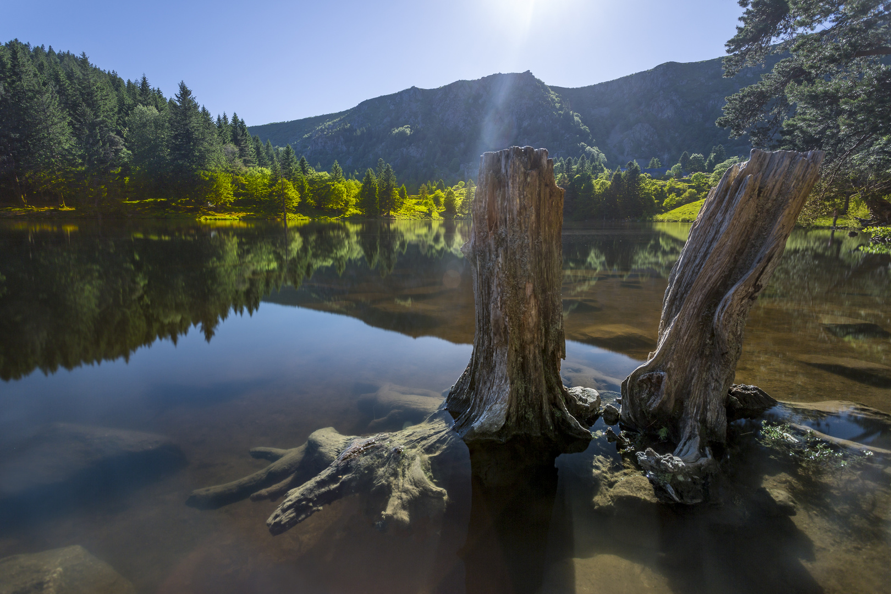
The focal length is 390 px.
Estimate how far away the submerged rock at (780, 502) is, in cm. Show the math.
Endpoints: (763, 485), (795, 515)
Actual size: about 44.6 cm
Size in the image = sqrt((795 - 763)^2 + (515 - 485)^2) = 44 px
Distance from the camera = focal length * actual size / size in the image = 390 * 44.6 / 44 = 395.3 cm
